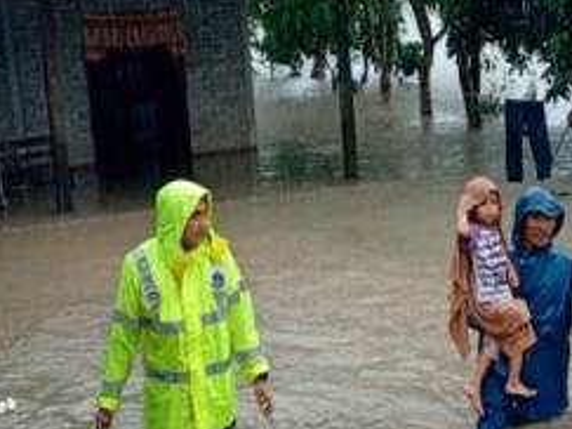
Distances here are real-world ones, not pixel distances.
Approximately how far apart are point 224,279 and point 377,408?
1.62 meters

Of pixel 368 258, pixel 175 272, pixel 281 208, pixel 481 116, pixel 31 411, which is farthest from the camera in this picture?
pixel 481 116

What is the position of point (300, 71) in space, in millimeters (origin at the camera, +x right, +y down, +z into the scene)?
(366, -3527, 33278)

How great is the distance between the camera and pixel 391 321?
9.16m

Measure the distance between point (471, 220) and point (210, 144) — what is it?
38.1 feet

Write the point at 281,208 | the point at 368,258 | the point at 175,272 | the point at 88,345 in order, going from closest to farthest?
the point at 175,272 < the point at 88,345 < the point at 368,258 < the point at 281,208

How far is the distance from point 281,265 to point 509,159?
444 centimetres

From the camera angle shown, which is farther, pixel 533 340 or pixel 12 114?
pixel 12 114

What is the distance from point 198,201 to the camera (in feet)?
18.8

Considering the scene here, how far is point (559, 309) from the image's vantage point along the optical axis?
20.3 ft

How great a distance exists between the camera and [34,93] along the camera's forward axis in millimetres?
16564

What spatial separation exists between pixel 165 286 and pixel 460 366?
2.59 meters

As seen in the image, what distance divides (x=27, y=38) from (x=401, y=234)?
20.6 feet

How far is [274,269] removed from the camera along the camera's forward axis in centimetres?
1117

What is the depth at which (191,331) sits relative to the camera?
236 inches

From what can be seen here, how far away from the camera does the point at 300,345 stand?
344 inches

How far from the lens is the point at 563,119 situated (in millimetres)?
22223

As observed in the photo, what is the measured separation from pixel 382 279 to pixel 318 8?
12.9 meters

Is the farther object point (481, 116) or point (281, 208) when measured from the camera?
point (481, 116)

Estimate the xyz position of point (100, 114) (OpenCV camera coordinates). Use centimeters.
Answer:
(-228, -123, 1676)

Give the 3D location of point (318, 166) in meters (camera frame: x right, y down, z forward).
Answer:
(0.43, -0.62, 17.09)

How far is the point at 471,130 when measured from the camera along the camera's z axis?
19.5 meters

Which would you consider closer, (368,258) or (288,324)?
(288,324)
